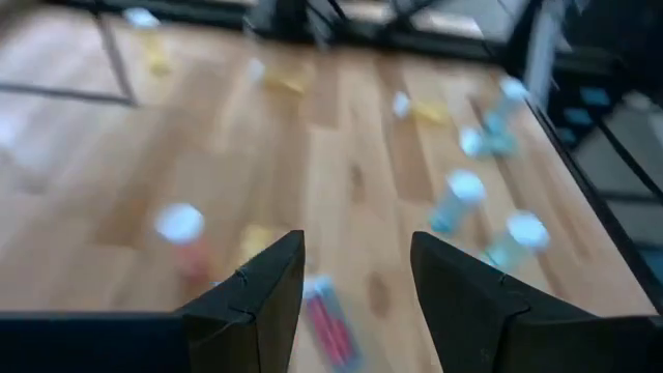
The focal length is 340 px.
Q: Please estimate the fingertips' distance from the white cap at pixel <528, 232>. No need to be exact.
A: Roughly 19cm
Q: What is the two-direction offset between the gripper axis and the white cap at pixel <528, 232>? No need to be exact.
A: 13cm to the right, 6cm down
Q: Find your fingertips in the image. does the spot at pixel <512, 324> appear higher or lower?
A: Lower
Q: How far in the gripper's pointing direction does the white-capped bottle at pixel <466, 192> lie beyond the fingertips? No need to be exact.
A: Roughly 16cm
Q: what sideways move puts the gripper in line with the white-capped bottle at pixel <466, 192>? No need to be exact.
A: 10cm to the right
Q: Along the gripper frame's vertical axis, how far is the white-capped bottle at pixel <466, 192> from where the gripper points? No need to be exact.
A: 4cm down
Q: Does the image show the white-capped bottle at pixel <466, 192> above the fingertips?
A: Yes
